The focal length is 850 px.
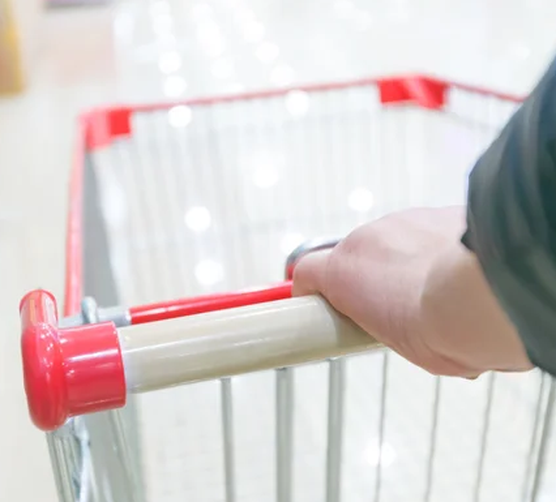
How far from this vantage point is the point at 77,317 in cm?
75

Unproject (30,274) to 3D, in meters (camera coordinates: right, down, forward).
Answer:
(-0.78, 0.07, 2.68)

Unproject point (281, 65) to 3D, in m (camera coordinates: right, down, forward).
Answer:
(0.02, -1.09, 5.02)

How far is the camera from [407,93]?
65.2 inches

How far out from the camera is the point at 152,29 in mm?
5940

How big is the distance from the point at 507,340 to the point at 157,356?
235 mm

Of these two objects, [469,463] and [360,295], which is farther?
[469,463]

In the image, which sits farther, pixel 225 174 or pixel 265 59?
pixel 265 59

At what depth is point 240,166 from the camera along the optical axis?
303 cm

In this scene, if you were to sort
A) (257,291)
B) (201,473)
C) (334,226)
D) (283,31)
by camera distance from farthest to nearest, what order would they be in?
(283,31), (334,226), (201,473), (257,291)

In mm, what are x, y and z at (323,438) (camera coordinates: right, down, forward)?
(90, 379, 1726)

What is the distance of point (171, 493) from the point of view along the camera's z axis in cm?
139

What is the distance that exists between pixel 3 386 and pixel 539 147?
1.96 metres

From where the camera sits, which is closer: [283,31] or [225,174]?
[225,174]

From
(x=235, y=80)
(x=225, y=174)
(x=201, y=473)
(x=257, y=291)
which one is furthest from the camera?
(x=235, y=80)

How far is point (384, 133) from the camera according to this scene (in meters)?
2.04

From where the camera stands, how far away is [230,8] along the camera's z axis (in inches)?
258

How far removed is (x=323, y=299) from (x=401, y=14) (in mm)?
5733

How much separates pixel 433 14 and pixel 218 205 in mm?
3949

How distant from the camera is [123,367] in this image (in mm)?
583

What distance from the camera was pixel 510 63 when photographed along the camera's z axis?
4.75 m

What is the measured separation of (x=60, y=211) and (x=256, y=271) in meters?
1.40

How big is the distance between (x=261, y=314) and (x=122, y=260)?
131cm
